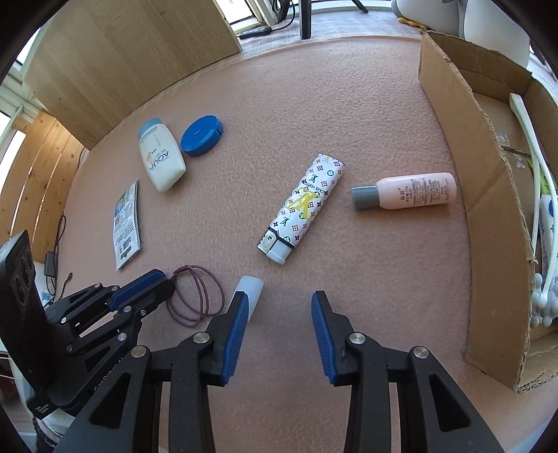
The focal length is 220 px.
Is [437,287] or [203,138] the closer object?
[437,287]

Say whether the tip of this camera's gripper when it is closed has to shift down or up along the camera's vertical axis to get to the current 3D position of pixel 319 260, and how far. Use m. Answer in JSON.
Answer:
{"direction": "up", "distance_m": 0.024}

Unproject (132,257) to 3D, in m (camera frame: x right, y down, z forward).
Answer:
(-0.167, 0.017, 0.201)

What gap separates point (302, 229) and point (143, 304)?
0.428 ft

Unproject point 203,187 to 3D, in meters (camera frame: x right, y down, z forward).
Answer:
(-0.070, -0.049, 0.184)

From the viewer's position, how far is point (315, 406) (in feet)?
0.366

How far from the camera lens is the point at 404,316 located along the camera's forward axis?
0.110m

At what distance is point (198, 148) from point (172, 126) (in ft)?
0.358

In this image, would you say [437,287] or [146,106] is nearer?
[437,287]

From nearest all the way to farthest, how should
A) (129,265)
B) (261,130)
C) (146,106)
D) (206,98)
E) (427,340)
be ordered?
1. (427,340)
2. (261,130)
3. (129,265)
4. (206,98)
5. (146,106)

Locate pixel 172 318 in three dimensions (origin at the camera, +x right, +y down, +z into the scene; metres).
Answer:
(-0.094, 0.067, 0.164)

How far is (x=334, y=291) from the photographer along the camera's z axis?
0.128 metres

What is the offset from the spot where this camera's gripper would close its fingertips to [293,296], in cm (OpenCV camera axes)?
(0.8, -0.1, 0.6)

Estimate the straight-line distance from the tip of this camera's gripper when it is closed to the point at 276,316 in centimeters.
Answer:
1.5

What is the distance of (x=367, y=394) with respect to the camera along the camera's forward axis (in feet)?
0.160

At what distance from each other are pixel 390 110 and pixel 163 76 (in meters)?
0.401

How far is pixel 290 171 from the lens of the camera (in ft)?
0.518

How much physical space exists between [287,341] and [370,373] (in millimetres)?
79

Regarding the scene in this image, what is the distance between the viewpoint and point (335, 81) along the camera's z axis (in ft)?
0.551

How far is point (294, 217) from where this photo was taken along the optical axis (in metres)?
0.136

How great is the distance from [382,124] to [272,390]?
0.714ft

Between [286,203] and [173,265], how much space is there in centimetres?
11.5

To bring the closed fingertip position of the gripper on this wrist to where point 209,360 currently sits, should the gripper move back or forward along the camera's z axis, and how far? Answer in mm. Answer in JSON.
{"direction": "back", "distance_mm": 61}

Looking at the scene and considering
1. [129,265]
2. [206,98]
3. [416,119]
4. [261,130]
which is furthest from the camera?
[206,98]

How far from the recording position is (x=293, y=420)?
11.2 cm

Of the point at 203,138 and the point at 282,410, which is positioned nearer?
the point at 282,410

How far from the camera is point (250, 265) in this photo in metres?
0.150
